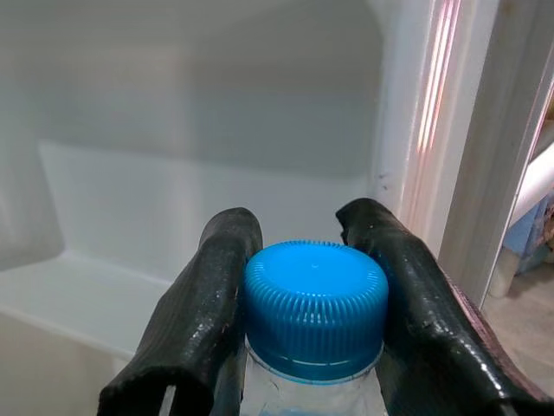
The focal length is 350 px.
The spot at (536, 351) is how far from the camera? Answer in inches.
39.1 in
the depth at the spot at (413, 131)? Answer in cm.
9.9 cm
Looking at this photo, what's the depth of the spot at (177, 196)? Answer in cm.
24.3 cm
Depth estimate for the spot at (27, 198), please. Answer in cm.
30.2 cm
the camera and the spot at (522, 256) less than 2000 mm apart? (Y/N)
Y
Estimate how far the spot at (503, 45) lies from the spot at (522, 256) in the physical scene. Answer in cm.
120.5 cm
